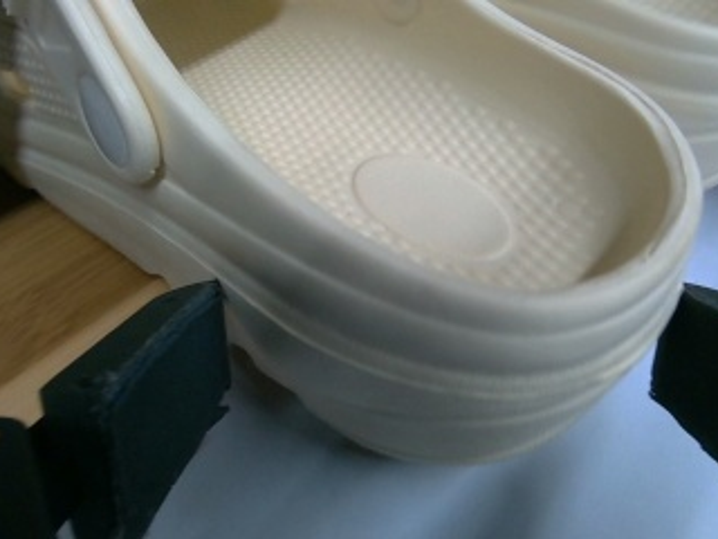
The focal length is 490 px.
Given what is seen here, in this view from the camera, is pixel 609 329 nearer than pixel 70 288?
Yes

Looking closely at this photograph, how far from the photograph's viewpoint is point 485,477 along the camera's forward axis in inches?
4.56

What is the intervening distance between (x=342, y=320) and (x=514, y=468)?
71 mm

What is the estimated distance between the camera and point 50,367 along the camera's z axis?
12.8cm

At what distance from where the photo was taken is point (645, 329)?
7.7cm

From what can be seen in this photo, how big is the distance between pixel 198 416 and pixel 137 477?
0.017 m

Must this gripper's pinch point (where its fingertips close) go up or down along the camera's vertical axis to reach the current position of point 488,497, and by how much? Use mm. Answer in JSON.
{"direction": "down", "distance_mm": 47}

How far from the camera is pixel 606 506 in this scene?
4.38 inches

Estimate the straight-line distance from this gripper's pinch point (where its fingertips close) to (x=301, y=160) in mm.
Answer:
61

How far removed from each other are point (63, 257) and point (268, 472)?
8.9 cm

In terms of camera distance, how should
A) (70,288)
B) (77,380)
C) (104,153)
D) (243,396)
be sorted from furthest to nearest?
(70,288), (243,396), (104,153), (77,380)

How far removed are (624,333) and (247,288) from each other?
63 mm

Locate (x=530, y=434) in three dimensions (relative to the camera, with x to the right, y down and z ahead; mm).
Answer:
(35, 34, 97)

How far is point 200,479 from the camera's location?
116 mm

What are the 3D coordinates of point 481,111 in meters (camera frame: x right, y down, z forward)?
(0.037, -0.047, 0.142)

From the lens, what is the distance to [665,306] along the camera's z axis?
0.078 meters

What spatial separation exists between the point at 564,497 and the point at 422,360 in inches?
2.77

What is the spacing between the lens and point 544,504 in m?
0.112

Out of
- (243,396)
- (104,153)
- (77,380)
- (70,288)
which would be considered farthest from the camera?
(70,288)

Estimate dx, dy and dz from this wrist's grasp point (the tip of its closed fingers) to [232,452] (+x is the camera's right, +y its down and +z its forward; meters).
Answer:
(-0.049, 0.037, 0.007)

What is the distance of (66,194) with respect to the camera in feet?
0.424

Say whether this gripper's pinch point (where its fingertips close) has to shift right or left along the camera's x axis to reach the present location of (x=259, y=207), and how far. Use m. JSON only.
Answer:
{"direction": "left", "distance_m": 0.034}

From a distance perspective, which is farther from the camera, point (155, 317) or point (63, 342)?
point (63, 342)

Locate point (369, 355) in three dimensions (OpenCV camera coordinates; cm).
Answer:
(0.2, 1.3, 7.6)

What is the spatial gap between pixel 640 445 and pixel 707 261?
72 mm

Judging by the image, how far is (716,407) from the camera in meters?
0.072

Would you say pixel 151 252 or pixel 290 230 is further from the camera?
pixel 151 252
